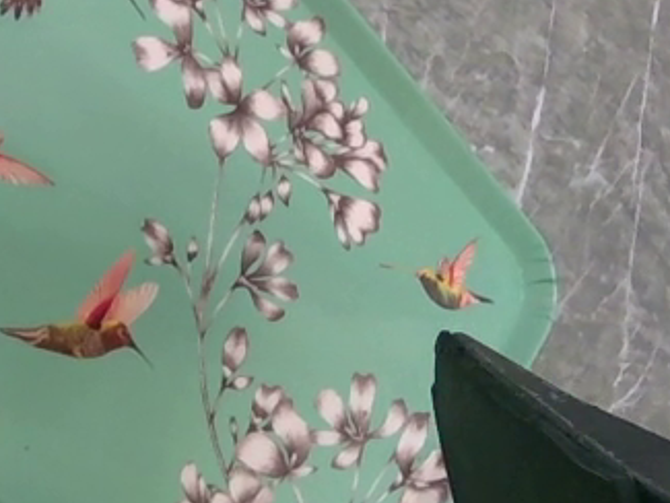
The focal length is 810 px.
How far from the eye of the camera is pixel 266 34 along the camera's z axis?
16.36 inches

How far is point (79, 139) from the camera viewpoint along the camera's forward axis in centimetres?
35.2

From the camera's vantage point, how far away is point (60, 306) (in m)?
0.340

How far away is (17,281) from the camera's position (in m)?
0.331

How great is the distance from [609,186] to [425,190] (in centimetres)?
16.6

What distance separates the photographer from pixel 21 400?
1.073 feet

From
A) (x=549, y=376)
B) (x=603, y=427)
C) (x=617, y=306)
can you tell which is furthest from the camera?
(x=617, y=306)

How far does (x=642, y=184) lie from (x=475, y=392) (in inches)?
19.79

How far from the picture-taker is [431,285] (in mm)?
463

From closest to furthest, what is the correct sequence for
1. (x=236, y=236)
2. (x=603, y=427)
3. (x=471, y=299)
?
(x=603, y=427)
(x=236, y=236)
(x=471, y=299)

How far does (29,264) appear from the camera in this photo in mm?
334

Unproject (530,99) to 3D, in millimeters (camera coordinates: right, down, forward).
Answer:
(123, -97, 532)

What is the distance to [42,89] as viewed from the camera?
34.4 cm

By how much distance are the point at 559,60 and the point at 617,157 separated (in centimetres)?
8.0

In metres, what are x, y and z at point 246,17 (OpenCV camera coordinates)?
(-0.046, -0.119, 0.409)

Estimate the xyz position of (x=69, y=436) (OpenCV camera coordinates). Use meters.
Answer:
(-0.115, 0.080, 0.337)

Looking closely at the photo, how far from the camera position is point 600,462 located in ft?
0.293

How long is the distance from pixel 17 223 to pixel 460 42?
11.55 inches

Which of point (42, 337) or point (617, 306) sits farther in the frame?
point (617, 306)

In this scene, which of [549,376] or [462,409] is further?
[549,376]

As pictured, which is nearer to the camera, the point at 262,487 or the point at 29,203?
the point at 29,203

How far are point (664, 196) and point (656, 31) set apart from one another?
12.2 cm

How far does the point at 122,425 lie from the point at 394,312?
16.3 centimetres
